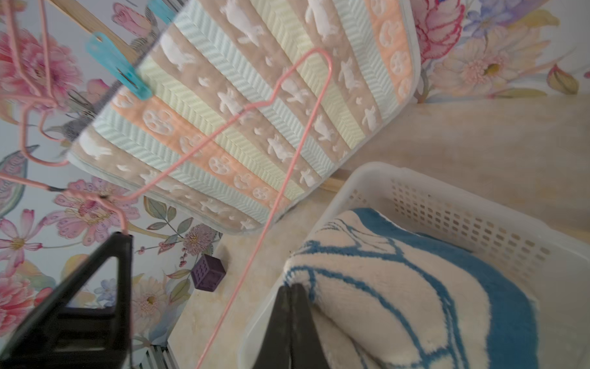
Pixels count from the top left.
Question: How far from the camera would you say the spot at pixel (63, 110) is?
Answer: 40.9 centimetres.

Question: the spot at pixel (86, 179) further than 30 centimetres from cam
Answer: Yes.

Question: Distance of the spot at pixel (63, 110) relative to the spot at pixel (192, 221)?
Answer: 36.3 centimetres.

Question: Work out how far the spot at pixel (222, 103) is from the camera's viewpoint.
Answer: 22.1 centimetres.

Question: What's the camera's distance to the spot at pixel (192, 221)?
Answer: 63.8 centimetres.

Question: Assess if the spot at pixel (297, 301) is at a larger distance from the camera than the spot at pixel (55, 274).
Answer: No.

Question: What's the depth to the spot at pixel (75, 317)?
Answer: 15.1 centimetres.

